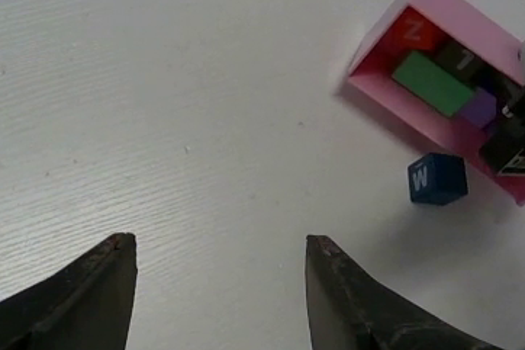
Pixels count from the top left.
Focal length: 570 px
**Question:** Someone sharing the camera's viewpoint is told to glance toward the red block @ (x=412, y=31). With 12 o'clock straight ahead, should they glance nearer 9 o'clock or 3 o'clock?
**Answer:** 3 o'clock

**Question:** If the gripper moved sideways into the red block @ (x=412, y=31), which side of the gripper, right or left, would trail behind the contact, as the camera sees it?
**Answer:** Left

